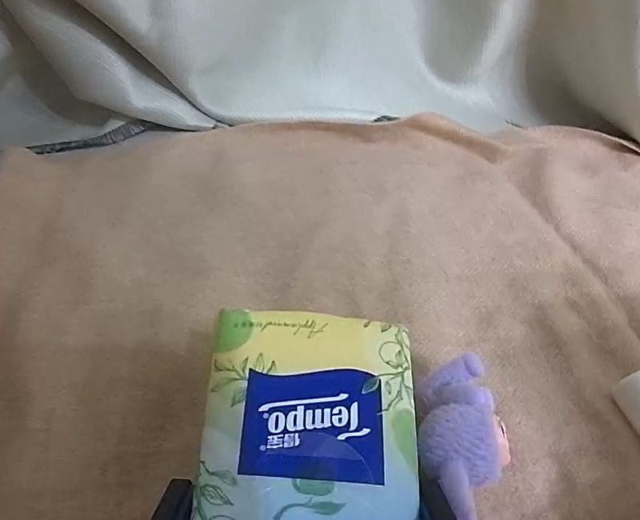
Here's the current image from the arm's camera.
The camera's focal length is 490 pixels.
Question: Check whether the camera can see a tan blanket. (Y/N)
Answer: Y

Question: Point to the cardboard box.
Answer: I don't see a cardboard box.

